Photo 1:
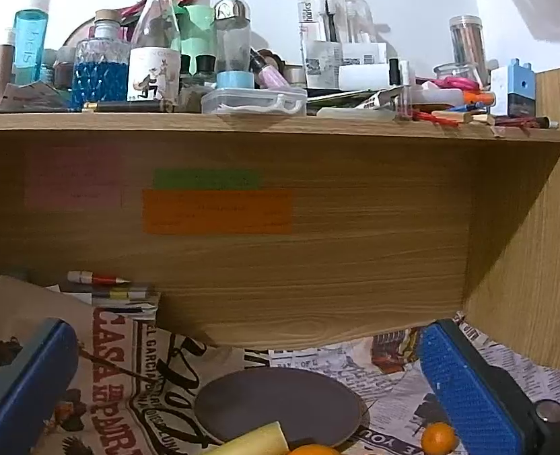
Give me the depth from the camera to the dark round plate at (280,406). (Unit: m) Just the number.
0.479

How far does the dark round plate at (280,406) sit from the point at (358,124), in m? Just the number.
0.341

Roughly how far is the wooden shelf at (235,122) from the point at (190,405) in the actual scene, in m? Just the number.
0.357

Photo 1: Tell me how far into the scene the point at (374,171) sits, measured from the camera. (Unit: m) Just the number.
0.610

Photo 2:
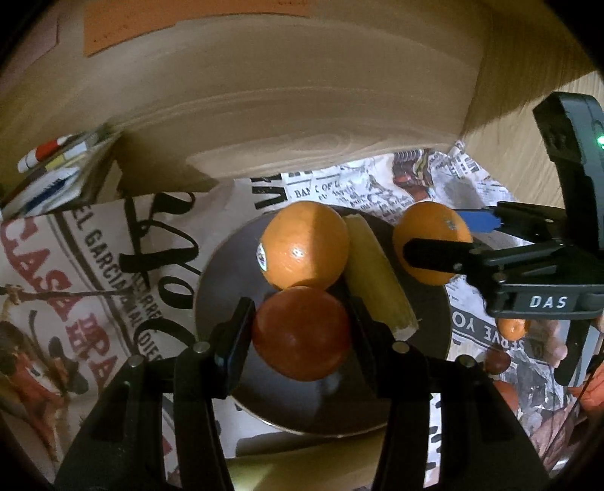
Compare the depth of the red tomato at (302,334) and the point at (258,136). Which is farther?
point at (258,136)

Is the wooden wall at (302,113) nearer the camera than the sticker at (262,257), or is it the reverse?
sticker

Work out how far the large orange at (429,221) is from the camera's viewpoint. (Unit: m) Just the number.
0.136

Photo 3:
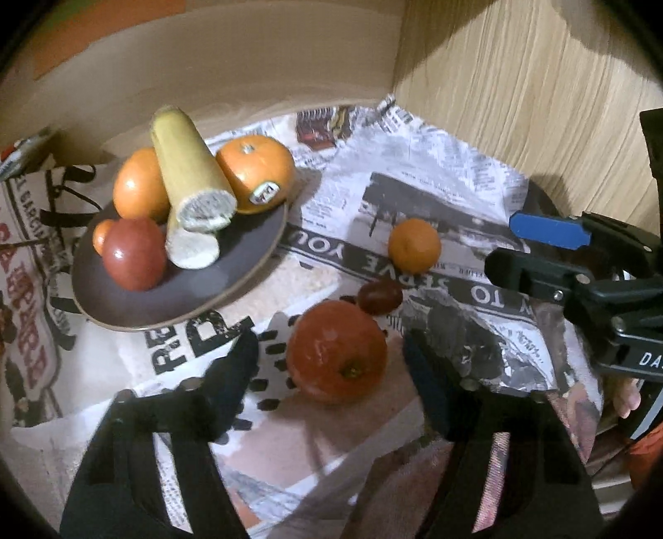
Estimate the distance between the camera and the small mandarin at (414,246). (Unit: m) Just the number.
0.157

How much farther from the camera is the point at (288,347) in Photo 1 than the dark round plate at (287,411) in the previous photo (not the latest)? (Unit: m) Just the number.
0.516

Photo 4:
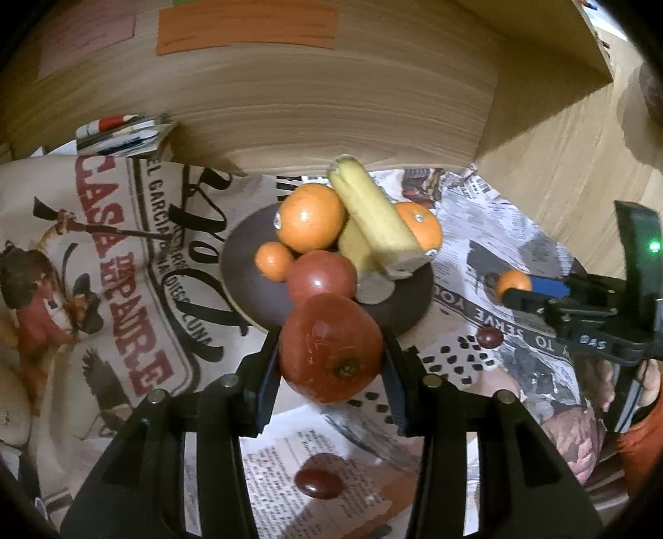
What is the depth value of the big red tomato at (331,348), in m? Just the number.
0.089

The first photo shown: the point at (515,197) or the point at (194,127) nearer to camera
point at (194,127)

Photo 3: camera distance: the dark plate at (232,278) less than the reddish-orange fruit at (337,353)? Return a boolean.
False

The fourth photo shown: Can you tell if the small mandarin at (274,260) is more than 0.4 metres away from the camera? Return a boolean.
False

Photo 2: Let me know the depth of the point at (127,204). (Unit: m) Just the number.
0.118

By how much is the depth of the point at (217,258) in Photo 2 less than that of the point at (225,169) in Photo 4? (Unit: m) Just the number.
0.109

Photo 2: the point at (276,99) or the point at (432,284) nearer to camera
point at (432,284)

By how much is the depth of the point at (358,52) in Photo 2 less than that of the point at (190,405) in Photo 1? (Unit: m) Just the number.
0.309

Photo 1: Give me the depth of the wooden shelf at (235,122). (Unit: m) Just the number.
0.345

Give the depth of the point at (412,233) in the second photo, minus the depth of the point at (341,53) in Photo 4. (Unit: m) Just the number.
-0.085

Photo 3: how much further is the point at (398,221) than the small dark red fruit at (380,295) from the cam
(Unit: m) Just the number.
0.071

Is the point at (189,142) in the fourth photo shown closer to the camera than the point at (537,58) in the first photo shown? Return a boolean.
True

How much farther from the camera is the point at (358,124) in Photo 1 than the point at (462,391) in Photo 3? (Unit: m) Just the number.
0.300

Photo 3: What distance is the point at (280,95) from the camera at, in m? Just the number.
0.285

